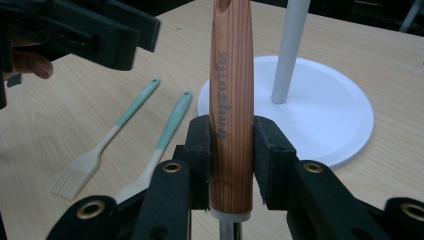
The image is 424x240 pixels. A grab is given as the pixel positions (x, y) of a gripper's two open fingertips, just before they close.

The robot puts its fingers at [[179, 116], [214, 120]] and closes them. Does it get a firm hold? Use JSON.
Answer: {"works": false, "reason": "finger_hits_object"}

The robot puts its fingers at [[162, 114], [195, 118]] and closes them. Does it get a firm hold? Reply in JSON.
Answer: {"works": true}

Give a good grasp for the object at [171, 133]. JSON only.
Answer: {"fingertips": [[161, 117], [189, 125]]}

